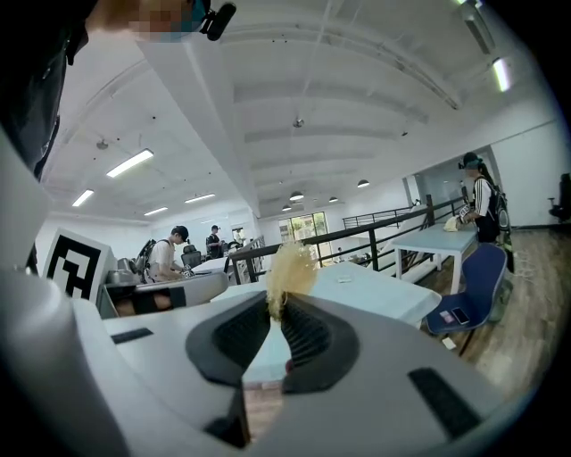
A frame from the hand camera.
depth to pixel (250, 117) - 2.41 metres
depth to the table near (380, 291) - 0.54 metres
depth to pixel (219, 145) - 1.23 metres
